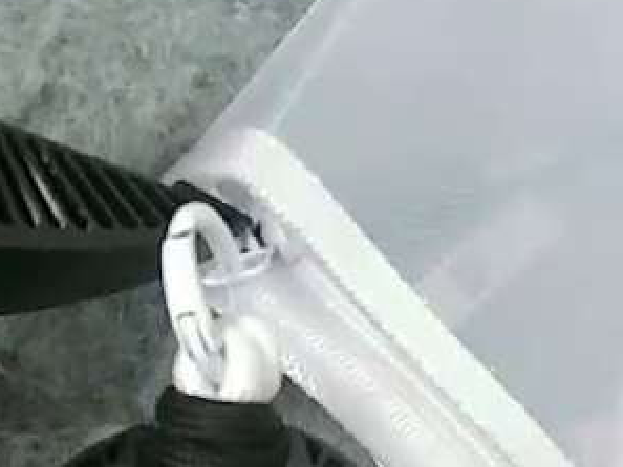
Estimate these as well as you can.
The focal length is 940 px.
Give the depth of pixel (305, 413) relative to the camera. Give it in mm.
Approx. 246 millimetres.
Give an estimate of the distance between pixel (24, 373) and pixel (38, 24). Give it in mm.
Approx. 101 millimetres.
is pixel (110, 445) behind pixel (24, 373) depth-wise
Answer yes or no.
No.
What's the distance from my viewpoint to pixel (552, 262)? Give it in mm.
Approx. 271 millimetres.
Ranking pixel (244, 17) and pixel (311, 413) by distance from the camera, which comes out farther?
Pixel (244, 17).
